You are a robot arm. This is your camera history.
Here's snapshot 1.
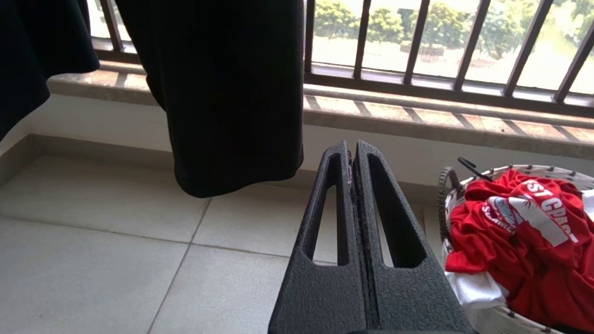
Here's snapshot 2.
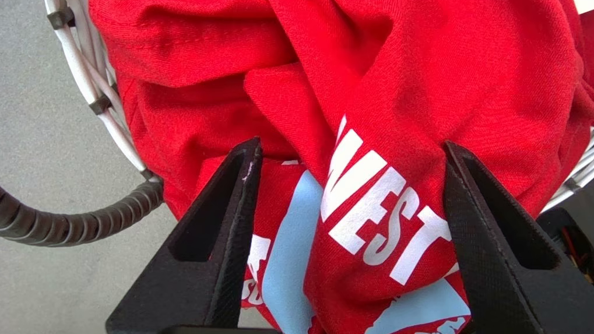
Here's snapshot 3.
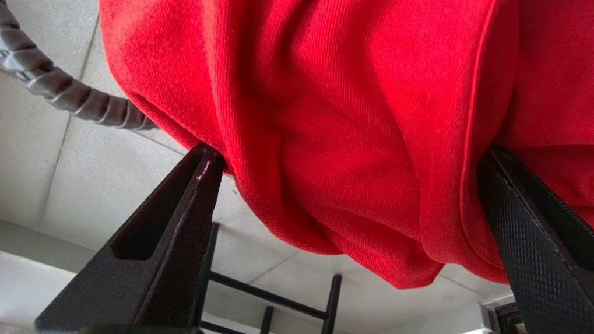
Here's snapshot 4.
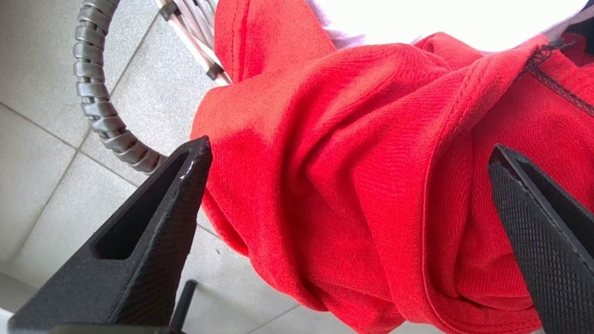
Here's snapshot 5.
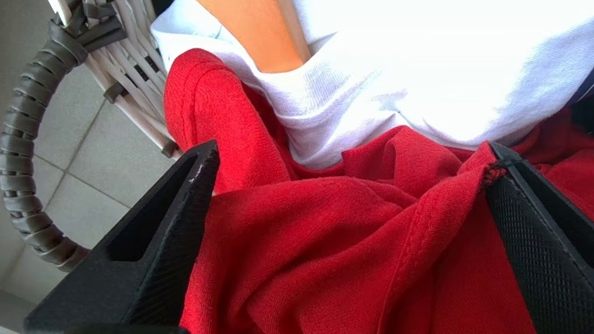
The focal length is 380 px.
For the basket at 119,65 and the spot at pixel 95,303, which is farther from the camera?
the basket at 119,65

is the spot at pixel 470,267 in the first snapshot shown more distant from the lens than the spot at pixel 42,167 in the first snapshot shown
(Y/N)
N

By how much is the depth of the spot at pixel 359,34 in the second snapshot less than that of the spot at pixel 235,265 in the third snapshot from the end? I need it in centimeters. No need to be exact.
100 centimetres

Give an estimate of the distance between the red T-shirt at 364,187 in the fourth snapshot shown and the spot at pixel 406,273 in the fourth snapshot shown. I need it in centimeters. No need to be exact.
3 centimetres

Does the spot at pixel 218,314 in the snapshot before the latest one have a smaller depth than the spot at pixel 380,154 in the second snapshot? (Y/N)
N

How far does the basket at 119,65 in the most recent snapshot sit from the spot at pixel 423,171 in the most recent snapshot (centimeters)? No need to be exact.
15 centimetres

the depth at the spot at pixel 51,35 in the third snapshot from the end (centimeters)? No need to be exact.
60 centimetres

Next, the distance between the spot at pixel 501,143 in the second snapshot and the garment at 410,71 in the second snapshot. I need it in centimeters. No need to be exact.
4 centimetres

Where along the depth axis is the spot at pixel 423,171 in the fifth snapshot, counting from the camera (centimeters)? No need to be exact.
12 centimetres

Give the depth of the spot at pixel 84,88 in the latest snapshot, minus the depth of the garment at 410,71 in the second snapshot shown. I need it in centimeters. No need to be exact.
49 centimetres

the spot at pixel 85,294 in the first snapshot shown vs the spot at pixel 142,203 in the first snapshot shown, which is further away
the spot at pixel 142,203 in the first snapshot shown

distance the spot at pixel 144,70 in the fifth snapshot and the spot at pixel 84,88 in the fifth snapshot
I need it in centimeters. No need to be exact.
48 centimetres

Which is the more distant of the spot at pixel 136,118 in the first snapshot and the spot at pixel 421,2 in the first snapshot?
the spot at pixel 136,118 in the first snapshot

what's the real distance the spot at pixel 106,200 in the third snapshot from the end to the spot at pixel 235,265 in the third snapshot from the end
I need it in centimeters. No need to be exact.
39 centimetres

